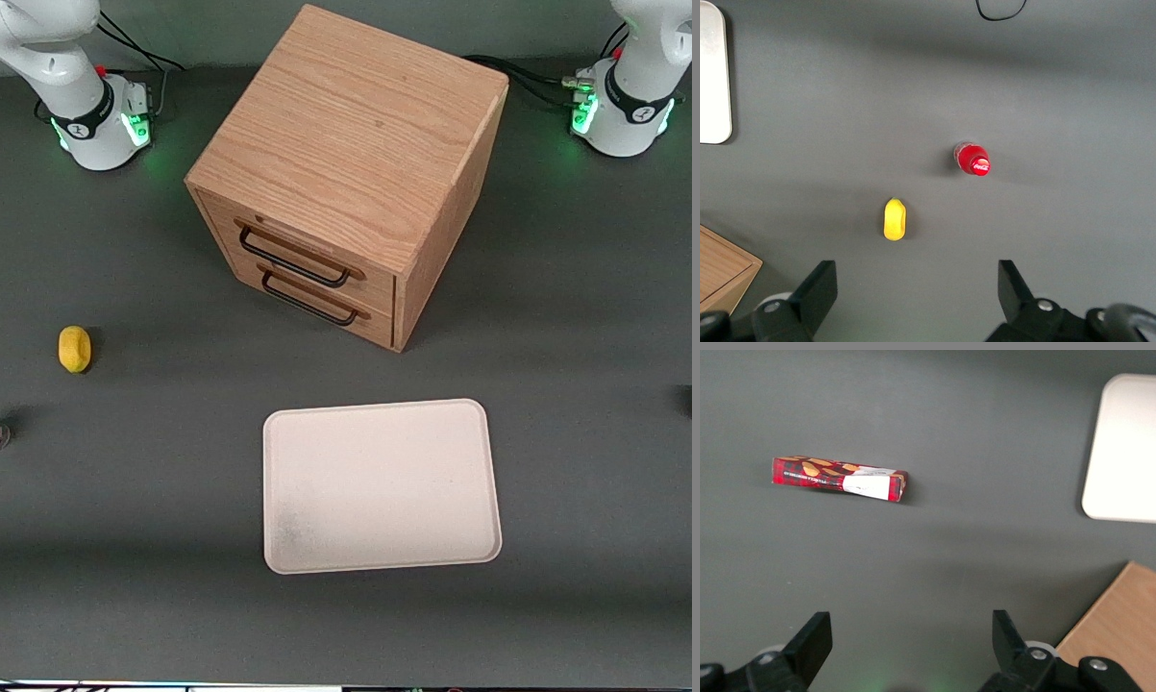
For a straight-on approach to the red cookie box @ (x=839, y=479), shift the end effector 13.2 centimetres to the left and 7.7 centimetres up.
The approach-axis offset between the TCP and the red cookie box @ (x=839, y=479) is 30.2 centimetres.
